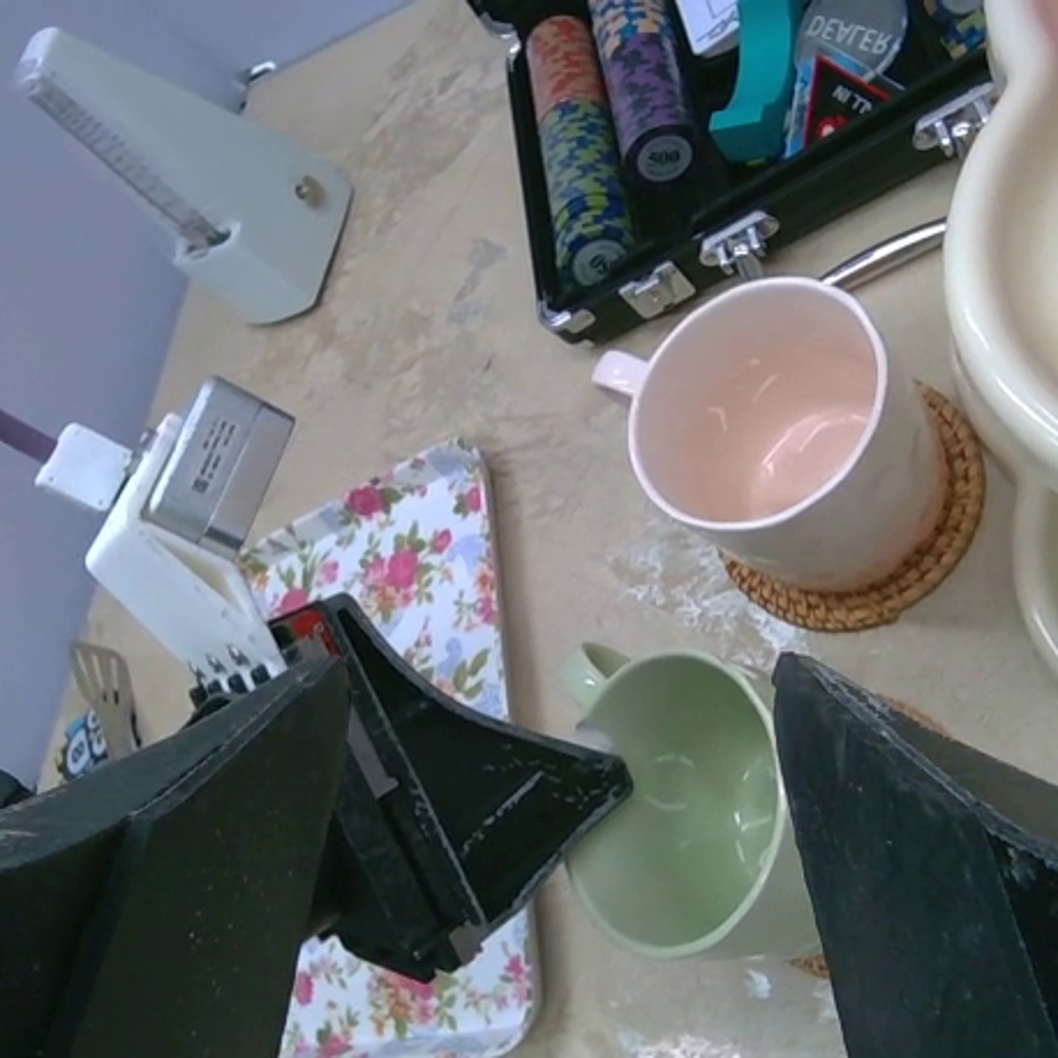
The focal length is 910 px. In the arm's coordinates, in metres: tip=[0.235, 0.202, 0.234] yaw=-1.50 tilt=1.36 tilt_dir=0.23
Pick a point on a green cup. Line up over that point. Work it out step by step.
Green cup: at (691, 872)
Spot straight below the gripper: (942, 831)
Error right in the picture ≈ -0.065 m
Error up in the picture ≈ -0.012 m
Picture right, in the arm's axes = (cos(yaw), sin(yaw)) = (cos(-1.50), sin(-1.50)) = (0.071, -0.997)
Picture up, in the arm's axes = (-sin(yaw), cos(yaw)) = (0.997, 0.071)
Move = error right * picture right + error up * picture up = -0.065 * (0.071, -0.997) + (-0.012) * (0.997, 0.071) = (-0.017, 0.064) m
Goal = tip + move = (0.235, 0.202) + (-0.017, 0.064) = (0.218, 0.266) m
Distance to move = sqrt((-0.017)^2 + 0.064^2) = 0.066 m
Lined up before the move (within 0.02 m)? 0.066 >= 0.02, so no
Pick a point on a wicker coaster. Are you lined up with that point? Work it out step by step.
Wicker coaster: at (872, 606)
Spot straight below the gripper: (942, 831)
Error right in the picture ≈ -0.009 m
Error up in the picture ≈ 0.082 m
Picture right, in the arm's axes = (cos(yaw), sin(yaw)) = (cos(-1.50), sin(-1.50)) = (0.071, -0.997)
Picture up, in the arm's axes = (-sin(yaw), cos(yaw)) = (0.997, 0.071)
Move = error right * picture right + error up * picture up = -0.009 * (0.071, -0.997) + 0.082 * (0.997, 0.071) = (0.081, 0.015) m
Goal = tip + move = (0.235, 0.202) + (0.081, 0.015) = (0.316, 0.217) m
Distance to move = sqrt(0.081^2 + 0.015^2) = 0.082 m
Lined up (within 0.02 m)? 0.082 >= 0.02, so no
